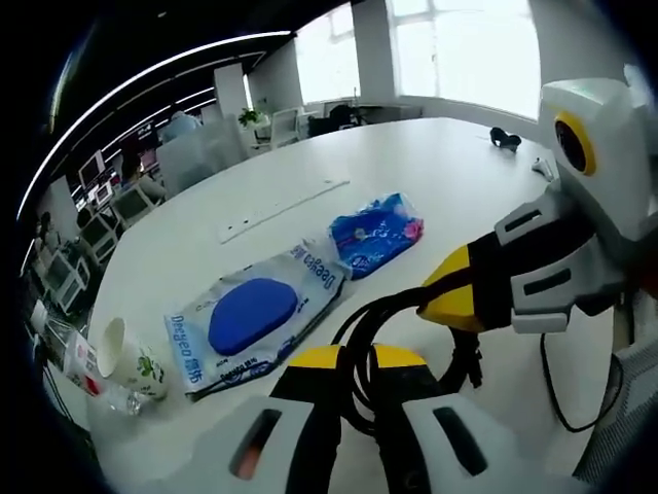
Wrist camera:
1. Give the depth of the long white strip seen at column 283, row 212 relative to the camera. Give it in millimetres.
385
2. How far into the scene is the white table seen at column 443, row 175, counting from the camera? Give it in millimetres.
453
3. At what distance from the camera does point column 323, row 118 appear? Give it in millimetres.
2186
4. Of point column 228, row 179 and the blue oval lid seen at column 252, row 318, which has the smaller depth?
blue oval lid seen at column 252, row 318
5. Estimate the distance between the camera and the small blue packet seen at column 375, row 231. Give it in millimetres.
286
6. Is point column 344, row 108 at a shallower depth than point column 321, row 149?
no
7. Point column 511, row 365 — depth? Give it in millimetres.
140
8. At what distance from the camera does point column 378, row 189 appear? Give it in millimetres.
413
